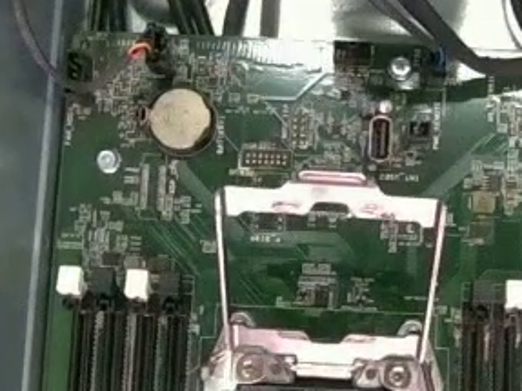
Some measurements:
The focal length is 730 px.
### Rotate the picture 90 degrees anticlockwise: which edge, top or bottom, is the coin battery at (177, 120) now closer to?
bottom

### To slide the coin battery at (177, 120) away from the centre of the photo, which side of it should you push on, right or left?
right

